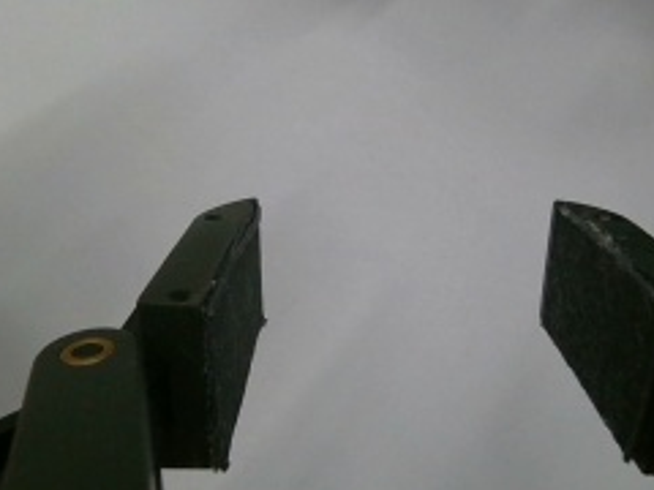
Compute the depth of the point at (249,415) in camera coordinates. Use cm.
About 17 cm
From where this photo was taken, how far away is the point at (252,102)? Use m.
About 0.22 m
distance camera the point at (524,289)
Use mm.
About 208 mm
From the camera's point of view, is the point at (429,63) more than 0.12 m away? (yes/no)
Yes
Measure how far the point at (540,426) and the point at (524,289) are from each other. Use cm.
About 5 cm
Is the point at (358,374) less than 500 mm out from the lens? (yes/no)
Yes
